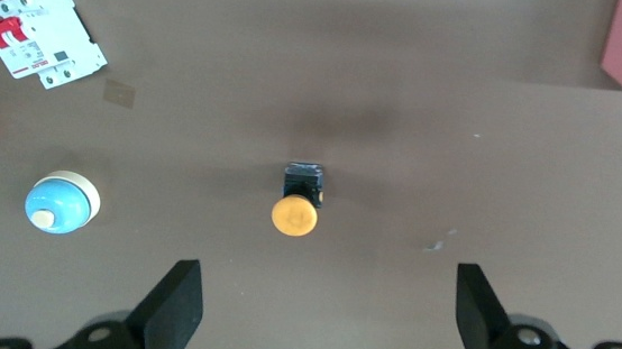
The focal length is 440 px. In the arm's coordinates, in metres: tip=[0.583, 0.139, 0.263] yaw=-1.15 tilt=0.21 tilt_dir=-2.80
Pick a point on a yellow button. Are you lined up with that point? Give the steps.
Yellow button: pixel (293, 214)
Where the gripper would land: (352, 89)
Gap right in the picture ≈ -0.051 m
Gap up in the picture ≈ -0.091 m
Picture right, in the arm's axes = (cos(yaw), sin(yaw)) = (cos(-1.15), sin(-1.15)) = (0.408, -0.913)
Picture up, in the arm's axes = (-sin(yaw), cos(yaw)) = (0.913, 0.408)
Move = gap right * picture right + gap up * picture up = -0.051 * (0.408, -0.913) + (-0.091) * (0.913, 0.408) = (-0.104, 0.009) m
Target = tip + move = (0.583, 0.139) + (-0.104, 0.009) = (0.479, 0.148) m
Distance to move = sqrt((-0.104)^2 + 0.009^2) = 0.104 m
Lined up (within 0.02 m)? 0.104 >= 0.02, so no
